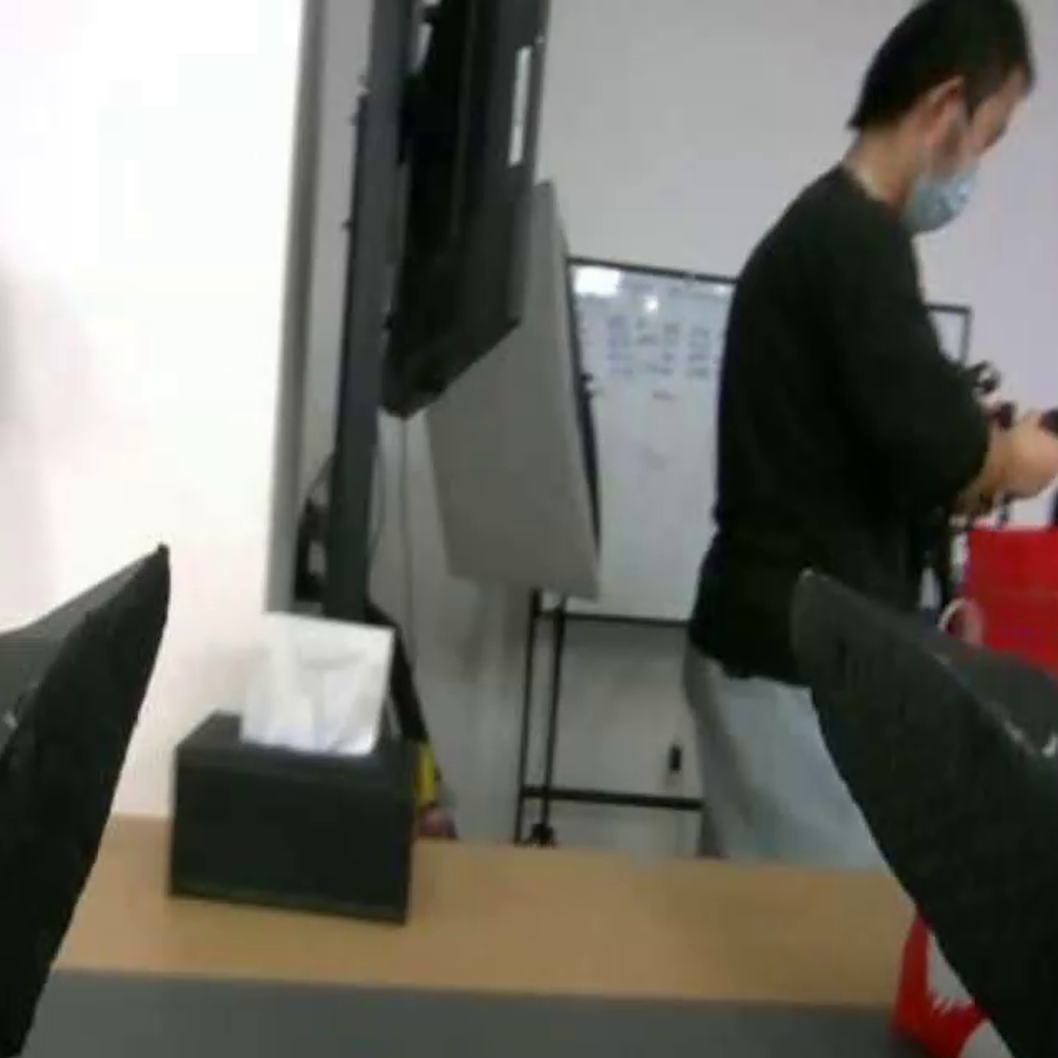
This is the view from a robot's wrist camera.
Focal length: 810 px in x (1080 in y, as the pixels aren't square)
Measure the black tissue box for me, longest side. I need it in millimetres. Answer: 195 mm
